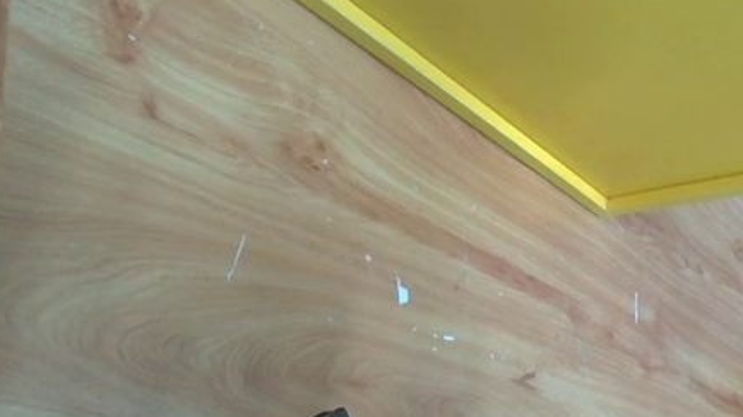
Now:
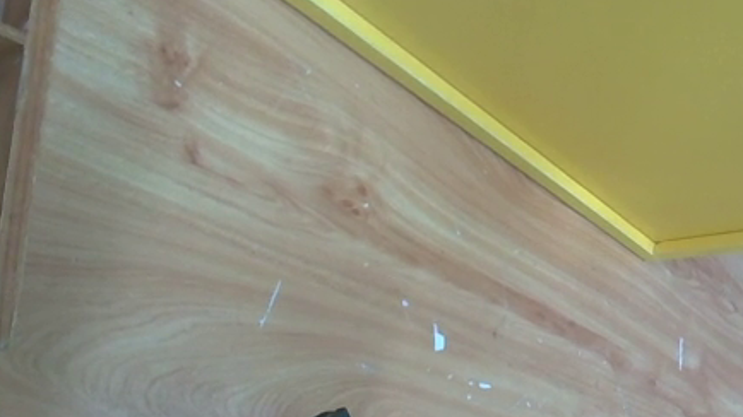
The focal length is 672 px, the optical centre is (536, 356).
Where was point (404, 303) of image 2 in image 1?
[368, 257]
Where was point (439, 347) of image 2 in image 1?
[403, 301]
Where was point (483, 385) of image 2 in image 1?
[447, 337]
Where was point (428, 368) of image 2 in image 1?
[393, 321]
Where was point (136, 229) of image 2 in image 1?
[99, 184]
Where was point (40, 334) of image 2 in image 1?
[9, 287]
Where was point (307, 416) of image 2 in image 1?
[278, 367]
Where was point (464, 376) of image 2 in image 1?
[429, 329]
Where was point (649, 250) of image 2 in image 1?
[602, 205]
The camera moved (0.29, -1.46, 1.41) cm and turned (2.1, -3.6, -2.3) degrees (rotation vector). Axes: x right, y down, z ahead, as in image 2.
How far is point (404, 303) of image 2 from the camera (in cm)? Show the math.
Match in image 1: (368, 257)
Lens distortion: small
Without the rotation = (368, 257) rotated by (-2.1, 3.6, 2.3) degrees = (416, 277)
Parallax in y = 277 − 303 = -26 px
Pixels from centre = 277 − 356 = -79 px
Depth = (focal length × move down − pixels from centre × move ahead) / parallax = (672 × (-1.46) − (-79) × 1.41) / (-26) = (-981.12 − (-111.39)) / (-26) = -869.73 / (-26) = 33.5 cm
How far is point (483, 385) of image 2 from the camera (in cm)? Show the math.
Match in image 1: (447, 337)
Lens distortion: small
Without the rotation = (447, 337) rotated by (-2.1, 3.6, 2.3) degrees = (490, 359)
Parallax in y = 359 − 385 = -26 px
Pixels from centre = 359 − 356 = 3 px
Depth = (focal length × move down − pixels from centre × move ahead) / parallax = (672 × (-1.46) − 3 × 1.41) / (-26) = (-981.12 − 4.23) / (-26) = -985.35 / (-26) = 37.9 cm
